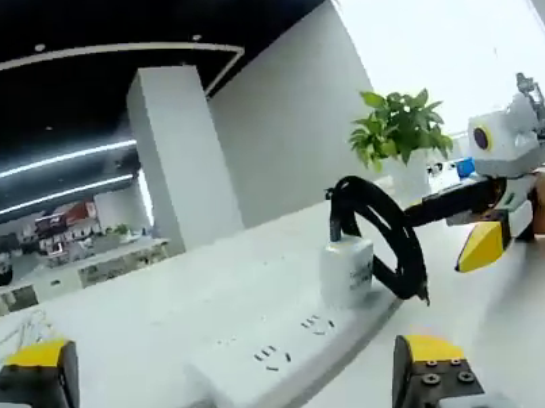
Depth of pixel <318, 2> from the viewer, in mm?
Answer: 2502 millimetres.
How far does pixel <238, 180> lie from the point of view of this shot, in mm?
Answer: 4054 millimetres.
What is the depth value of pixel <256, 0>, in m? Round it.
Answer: 2.34 metres.
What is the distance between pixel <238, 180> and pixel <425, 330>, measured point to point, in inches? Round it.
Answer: 155 inches.
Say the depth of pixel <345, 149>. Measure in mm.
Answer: 2697 millimetres.
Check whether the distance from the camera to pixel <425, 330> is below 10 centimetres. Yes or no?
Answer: No.
